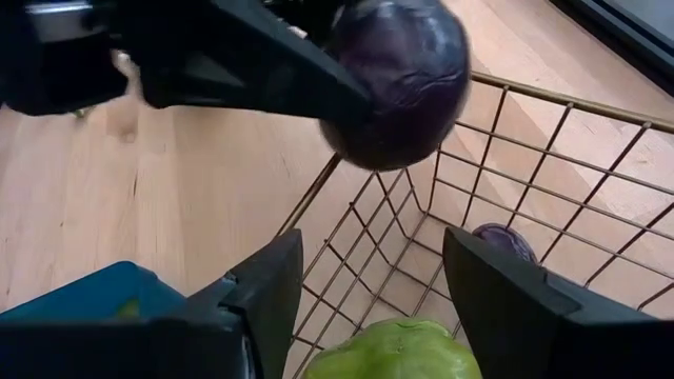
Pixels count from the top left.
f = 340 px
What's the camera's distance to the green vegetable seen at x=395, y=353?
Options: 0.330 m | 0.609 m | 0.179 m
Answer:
0.179 m
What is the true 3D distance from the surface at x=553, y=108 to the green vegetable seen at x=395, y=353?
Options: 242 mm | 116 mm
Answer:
242 mm
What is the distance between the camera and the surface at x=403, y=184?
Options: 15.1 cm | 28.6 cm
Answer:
28.6 cm
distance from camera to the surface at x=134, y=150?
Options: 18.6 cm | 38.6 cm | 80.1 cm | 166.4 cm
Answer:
38.6 cm
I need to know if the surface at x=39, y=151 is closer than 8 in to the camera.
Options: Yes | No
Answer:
No
